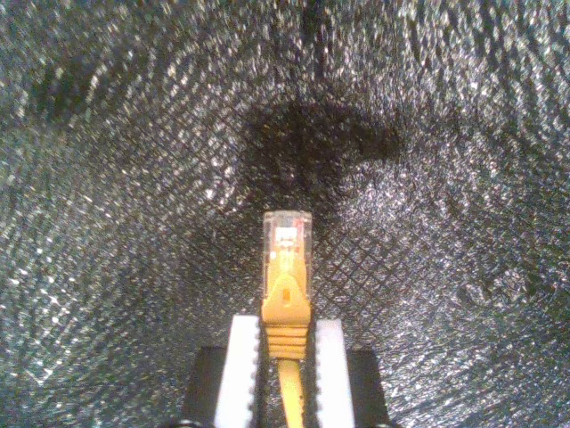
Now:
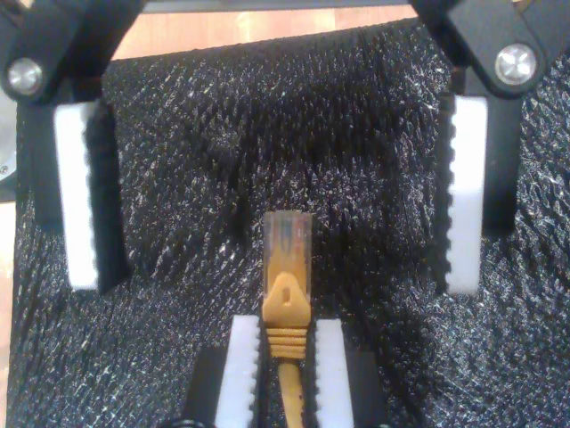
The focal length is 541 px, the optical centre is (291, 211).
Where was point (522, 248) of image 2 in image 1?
[522, 80]
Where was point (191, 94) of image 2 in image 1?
out of view
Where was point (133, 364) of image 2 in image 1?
[69, 202]
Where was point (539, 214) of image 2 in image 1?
[546, 41]
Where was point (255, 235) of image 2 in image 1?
[212, 56]
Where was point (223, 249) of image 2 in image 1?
[173, 71]
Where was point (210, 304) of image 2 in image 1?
[159, 137]
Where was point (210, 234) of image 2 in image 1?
[158, 53]
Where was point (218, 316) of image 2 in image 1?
[169, 150]
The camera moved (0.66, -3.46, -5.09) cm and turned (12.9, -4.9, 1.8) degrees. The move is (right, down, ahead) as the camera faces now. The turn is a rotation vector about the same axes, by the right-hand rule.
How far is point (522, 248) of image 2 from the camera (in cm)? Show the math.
Match in image 1: (522, 80)
Lens distortion: small
Without the rotation = (522, 80) rotated by (-12.9, 4.9, -1.8) degrees = (568, 194)
Disparity in y = 194 - 248 = -54 px
Pixels from centre = 194 - 211 = -17 px
Depth = (focal length * move down - pixels from centre * move ahead) / disparity = (541 * (-3.46) - (-17) * (-5.09)) / (-54) = (-1871.86 - 86.53) / (-54) = -1958.39 / (-54) = 36.3 cm
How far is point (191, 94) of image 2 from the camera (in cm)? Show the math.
Match in image 1: out of view, so can't triangulate
Depth ≈ 43.8 cm
